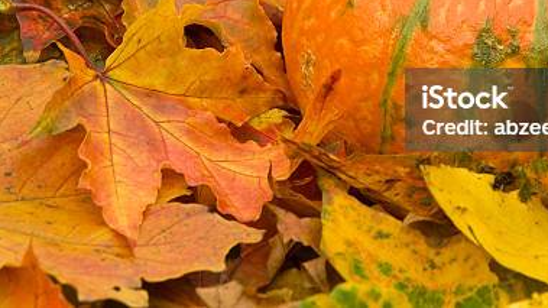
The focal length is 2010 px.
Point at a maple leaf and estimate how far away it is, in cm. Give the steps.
Location: (167, 119)
Edge pixels: (71, 81), (288, 171)
Span in pixels = sqrt((288 - 71)^2 + (171 - 81)^2) = 235 px
True span ≈ 9.9 cm
Distance = focal length * true span / span in pixels = 2010 * 9.9 / 235 = 84.7 cm
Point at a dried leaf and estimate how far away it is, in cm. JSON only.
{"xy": [542, 239], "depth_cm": 81.9}
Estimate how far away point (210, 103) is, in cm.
86.8
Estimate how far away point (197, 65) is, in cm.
86.3
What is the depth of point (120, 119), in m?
0.846
